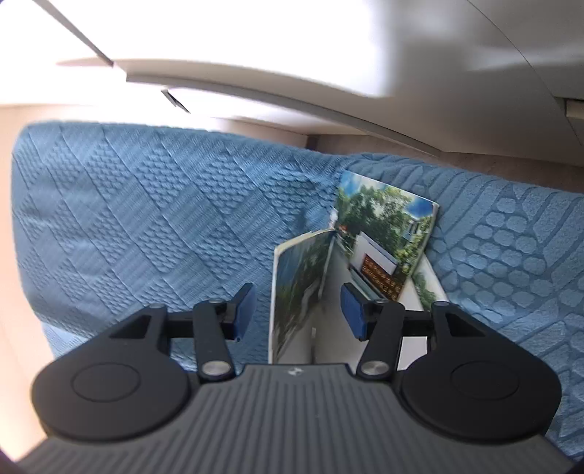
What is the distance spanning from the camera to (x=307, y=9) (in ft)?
0.457

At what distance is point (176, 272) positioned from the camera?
0.328m

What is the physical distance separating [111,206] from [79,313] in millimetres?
202

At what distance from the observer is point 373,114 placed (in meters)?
0.386

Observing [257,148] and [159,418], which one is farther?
[257,148]

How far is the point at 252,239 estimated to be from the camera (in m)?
0.331

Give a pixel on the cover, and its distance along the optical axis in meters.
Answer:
(146, 226), 0.307 meters

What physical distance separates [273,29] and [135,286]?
13.78 inches

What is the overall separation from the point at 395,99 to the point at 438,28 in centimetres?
17.9

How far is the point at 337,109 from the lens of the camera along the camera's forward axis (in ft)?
1.339

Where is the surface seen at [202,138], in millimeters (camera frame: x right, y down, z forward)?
(-108, -102, 291)

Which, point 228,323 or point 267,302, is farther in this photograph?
point 267,302

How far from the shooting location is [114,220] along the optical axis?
297 millimetres

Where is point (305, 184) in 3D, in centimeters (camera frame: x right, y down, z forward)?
(1.1, -4.9, 31.5)

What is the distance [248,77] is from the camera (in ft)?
1.052

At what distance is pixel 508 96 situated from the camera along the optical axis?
0.158 meters

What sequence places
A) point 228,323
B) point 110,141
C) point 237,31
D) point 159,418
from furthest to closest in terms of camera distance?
1. point 110,141
2. point 237,31
3. point 228,323
4. point 159,418

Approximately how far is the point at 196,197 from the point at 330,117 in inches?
10.96
